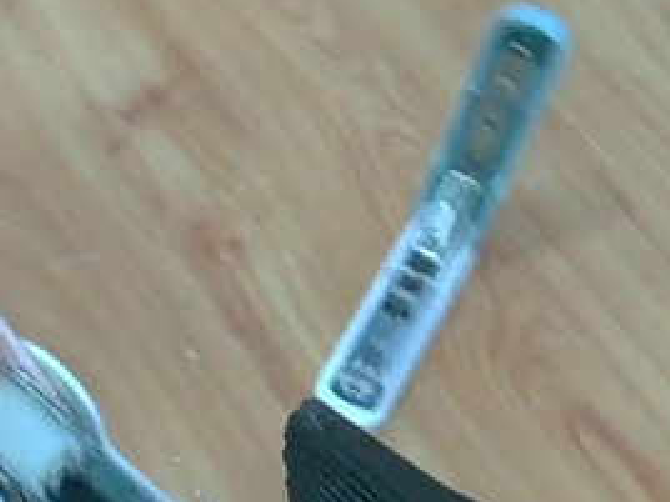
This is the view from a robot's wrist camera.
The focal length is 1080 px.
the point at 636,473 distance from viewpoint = 45.2 cm.
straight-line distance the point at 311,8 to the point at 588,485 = 27.2 cm.
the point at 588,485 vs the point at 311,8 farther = The point at 311,8.
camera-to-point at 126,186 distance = 50.0 cm.
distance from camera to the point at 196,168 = 50.9 cm.
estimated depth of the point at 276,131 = 52.6 cm.
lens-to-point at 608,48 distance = 57.4 cm.
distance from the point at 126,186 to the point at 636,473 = 24.5 cm.
